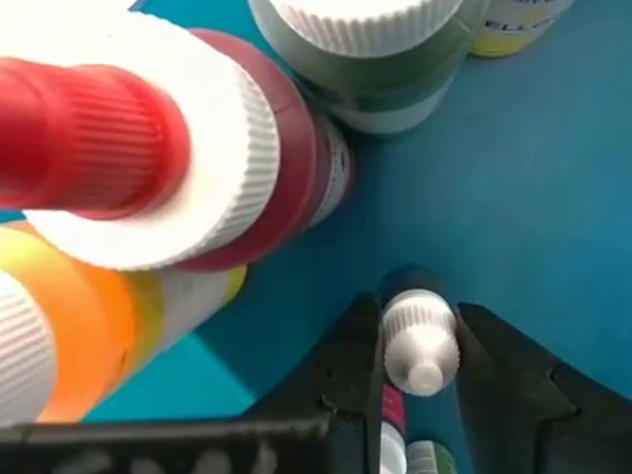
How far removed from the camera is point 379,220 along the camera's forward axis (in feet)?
0.474

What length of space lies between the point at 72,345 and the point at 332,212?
3.34 inches

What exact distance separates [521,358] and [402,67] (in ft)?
0.151

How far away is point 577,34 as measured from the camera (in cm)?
12.9

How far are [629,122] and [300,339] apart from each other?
0.380ft

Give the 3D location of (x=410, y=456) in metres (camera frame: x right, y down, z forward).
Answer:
(0.028, 0.065, 0.143)

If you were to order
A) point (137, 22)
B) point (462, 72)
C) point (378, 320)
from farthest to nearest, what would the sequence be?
point (462, 72) > point (378, 320) > point (137, 22)

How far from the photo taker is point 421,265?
0.464ft

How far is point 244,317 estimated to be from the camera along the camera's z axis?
15.4 centimetres

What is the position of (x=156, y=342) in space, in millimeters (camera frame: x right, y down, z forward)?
(-29, 19, 94)

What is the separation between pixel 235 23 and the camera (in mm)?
82

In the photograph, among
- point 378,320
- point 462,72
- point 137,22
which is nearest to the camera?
point 137,22

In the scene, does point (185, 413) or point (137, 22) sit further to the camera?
point (185, 413)

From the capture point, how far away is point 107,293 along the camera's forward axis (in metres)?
0.081

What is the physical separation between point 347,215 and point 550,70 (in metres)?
0.071

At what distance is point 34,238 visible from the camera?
78mm

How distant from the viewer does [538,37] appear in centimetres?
12.4

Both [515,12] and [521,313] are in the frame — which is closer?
[515,12]

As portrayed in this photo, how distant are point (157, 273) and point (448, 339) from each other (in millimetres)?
55

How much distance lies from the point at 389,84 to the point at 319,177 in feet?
0.057

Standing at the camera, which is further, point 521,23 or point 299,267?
point 299,267

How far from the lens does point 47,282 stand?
0.244 ft

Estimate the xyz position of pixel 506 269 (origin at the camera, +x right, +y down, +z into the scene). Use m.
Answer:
(0.057, 0.010, 0.141)
